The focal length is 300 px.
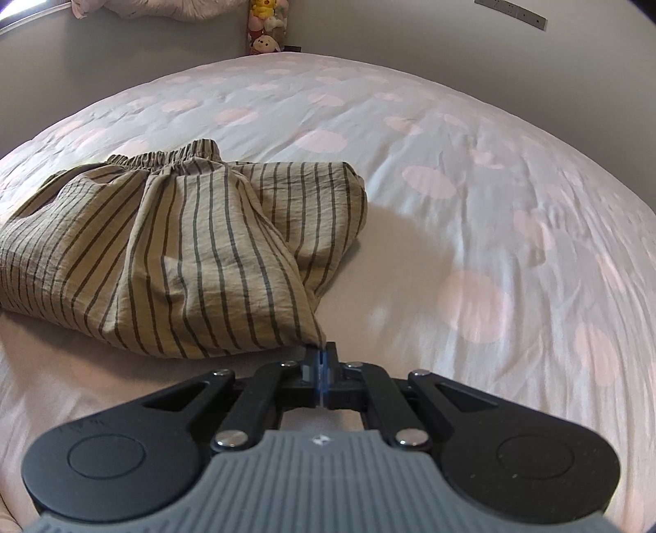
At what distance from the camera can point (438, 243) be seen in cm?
26.9

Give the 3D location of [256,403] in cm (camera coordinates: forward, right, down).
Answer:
(7.2, -1.6, 3.1)

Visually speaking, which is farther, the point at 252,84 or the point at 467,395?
the point at 252,84

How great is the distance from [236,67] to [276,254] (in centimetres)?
78.7

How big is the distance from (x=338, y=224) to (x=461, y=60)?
1.743 m

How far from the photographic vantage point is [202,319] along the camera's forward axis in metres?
0.136

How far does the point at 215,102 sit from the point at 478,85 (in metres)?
1.556

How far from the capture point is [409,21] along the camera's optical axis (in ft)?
4.088

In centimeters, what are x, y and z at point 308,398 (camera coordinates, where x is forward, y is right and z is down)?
(9.4, -0.4, 3.8)

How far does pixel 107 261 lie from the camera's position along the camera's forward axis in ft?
0.529

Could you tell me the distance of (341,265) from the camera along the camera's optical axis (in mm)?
234

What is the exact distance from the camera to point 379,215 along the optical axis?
0.283 metres

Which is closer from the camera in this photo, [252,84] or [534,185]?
[534,185]

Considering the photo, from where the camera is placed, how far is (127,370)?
154 millimetres

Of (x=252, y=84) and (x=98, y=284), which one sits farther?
(x=252, y=84)

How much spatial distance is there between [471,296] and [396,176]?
0.176 meters

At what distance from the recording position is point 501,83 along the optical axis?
48.67 inches
